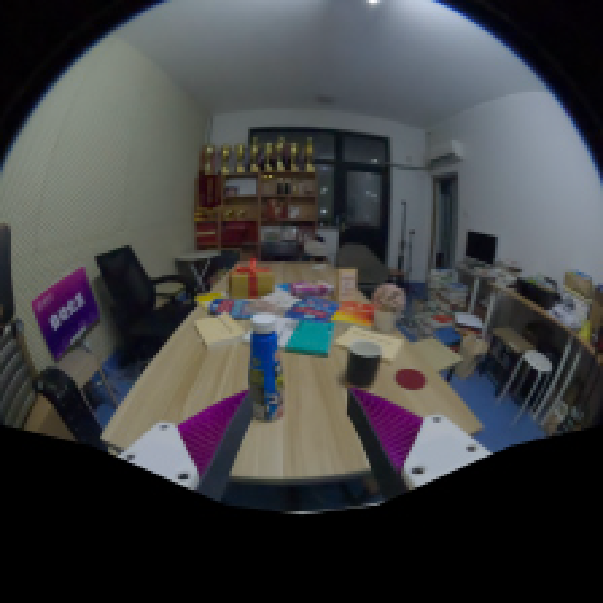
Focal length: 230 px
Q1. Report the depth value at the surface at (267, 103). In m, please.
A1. 2.64

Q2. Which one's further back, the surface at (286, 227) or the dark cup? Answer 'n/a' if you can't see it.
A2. surface at (286, 227)

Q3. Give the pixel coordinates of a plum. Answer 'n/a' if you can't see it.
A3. n/a

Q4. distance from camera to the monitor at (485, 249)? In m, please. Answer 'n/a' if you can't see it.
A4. 2.09

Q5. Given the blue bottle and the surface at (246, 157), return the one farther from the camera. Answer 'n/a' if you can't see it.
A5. surface at (246, 157)

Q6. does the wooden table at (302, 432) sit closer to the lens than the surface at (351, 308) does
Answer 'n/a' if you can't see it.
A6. Yes.

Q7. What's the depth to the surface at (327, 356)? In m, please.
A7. 0.67

